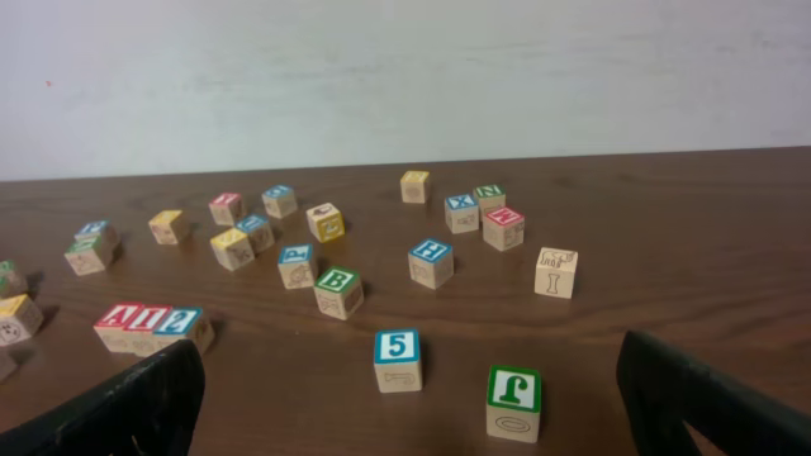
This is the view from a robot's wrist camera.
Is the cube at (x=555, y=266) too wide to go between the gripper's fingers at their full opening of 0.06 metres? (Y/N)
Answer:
N
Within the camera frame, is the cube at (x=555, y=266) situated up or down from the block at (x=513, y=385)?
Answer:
up
